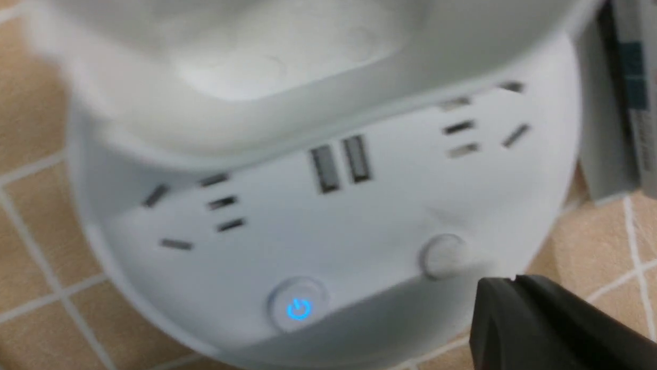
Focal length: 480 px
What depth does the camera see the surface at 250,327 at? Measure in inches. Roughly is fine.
5
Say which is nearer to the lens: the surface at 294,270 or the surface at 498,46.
surface at 498,46
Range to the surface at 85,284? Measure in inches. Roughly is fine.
6
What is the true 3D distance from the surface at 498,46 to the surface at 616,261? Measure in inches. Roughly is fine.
6
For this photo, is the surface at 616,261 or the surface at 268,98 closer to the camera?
surface at 268,98
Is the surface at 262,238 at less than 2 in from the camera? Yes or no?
no
